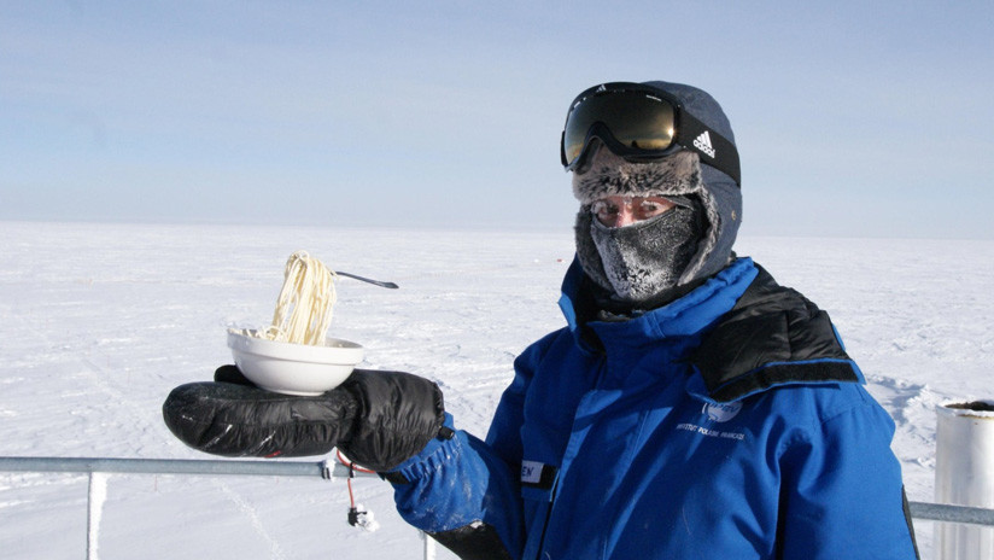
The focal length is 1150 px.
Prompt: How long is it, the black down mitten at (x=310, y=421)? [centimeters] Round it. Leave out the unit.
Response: 35

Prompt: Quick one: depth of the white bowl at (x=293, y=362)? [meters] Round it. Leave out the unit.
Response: 1.37

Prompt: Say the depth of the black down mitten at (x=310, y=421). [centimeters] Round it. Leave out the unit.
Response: 142

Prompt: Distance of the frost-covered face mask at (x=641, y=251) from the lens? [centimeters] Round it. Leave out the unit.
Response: 151

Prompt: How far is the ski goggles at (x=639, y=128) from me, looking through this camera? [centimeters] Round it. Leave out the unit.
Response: 152

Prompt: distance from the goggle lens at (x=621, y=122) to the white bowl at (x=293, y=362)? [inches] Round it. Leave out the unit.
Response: 21

